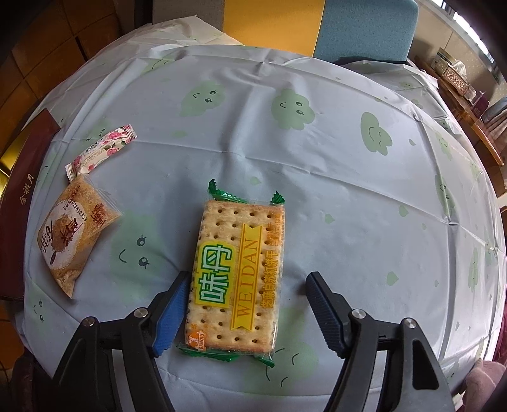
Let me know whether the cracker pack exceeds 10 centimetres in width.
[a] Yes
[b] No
b
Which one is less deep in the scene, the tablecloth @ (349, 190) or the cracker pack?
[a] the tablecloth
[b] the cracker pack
b
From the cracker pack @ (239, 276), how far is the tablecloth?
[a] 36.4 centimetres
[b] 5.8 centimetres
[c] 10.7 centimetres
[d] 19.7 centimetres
c
